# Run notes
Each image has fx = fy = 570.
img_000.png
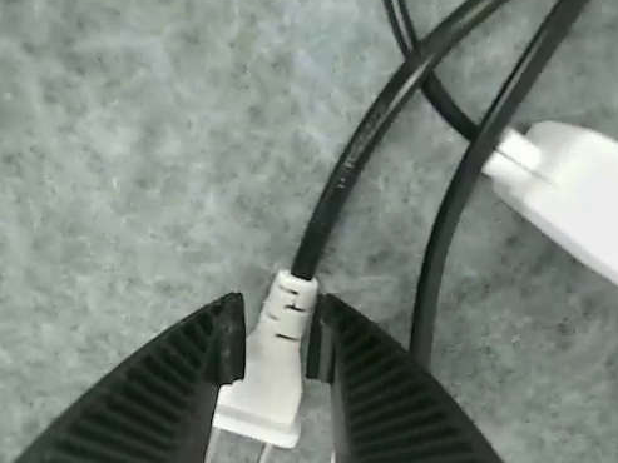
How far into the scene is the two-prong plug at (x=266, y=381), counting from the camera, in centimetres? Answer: Roughly 14.5 cm.
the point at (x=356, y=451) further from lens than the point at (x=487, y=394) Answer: no
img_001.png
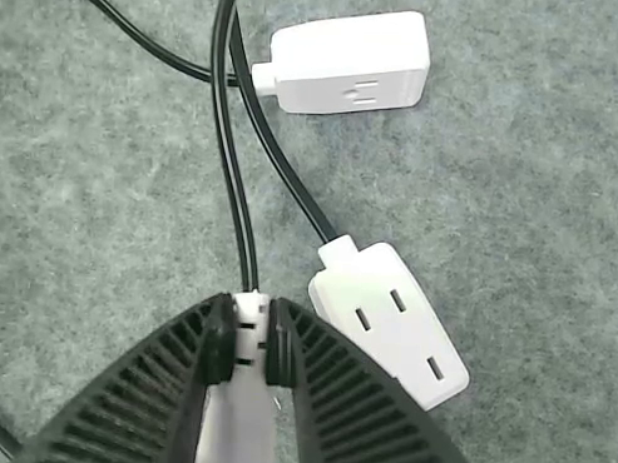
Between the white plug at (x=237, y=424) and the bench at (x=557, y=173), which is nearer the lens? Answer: The white plug, it seems.
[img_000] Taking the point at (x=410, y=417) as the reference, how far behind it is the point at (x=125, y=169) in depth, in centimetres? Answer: Estimated 2.9 cm.
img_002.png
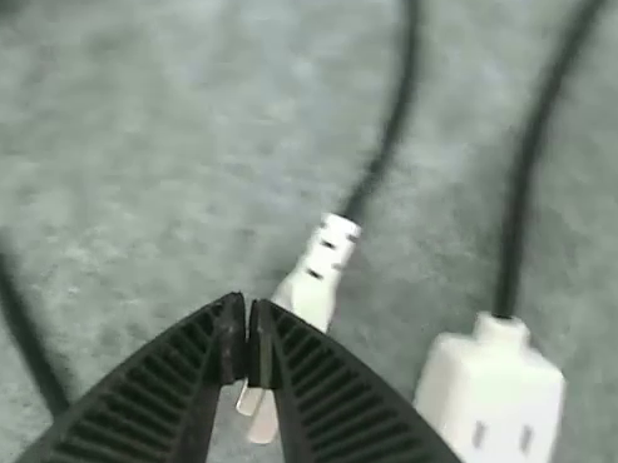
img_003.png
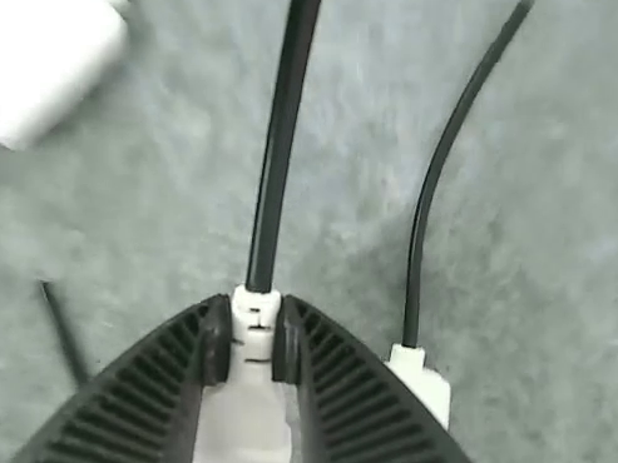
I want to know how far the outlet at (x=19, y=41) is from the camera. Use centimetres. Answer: Somewhere near 16.5 cm.
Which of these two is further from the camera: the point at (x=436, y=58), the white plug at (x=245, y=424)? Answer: the point at (x=436, y=58)
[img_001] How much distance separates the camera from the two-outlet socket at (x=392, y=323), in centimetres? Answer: I'd say 17.1 cm.
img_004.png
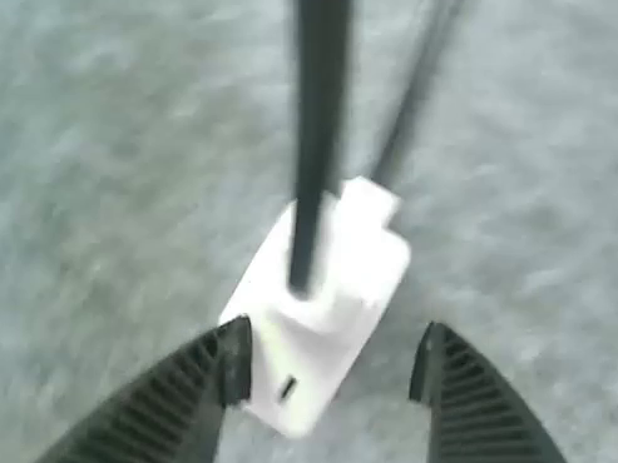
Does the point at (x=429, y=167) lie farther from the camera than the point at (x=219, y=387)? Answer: yes
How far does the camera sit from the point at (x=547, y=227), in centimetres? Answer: Roughly 14.0 cm from the viewpoint.
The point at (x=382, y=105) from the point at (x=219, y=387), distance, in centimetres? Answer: approx 7.2 cm
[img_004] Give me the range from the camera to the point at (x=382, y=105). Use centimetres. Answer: Close to 13.3 cm.
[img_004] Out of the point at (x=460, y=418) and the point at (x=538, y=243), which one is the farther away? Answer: That's the point at (x=538, y=243).
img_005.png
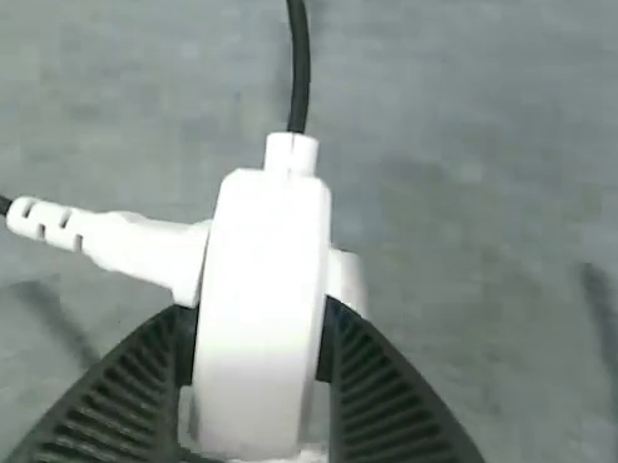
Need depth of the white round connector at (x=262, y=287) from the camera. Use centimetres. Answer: Looks like 11.7 cm.
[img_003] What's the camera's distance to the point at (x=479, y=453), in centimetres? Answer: Looks like 23.0 cm.
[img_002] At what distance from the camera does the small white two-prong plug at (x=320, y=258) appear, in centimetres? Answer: I'd estimate 14.3 cm.
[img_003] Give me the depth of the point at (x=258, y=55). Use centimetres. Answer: Around 19.6 cm.
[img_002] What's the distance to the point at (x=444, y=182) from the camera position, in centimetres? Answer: I'd estimate 14.6 cm.
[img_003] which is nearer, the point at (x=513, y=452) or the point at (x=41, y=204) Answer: The point at (x=41, y=204) is the nearer one.
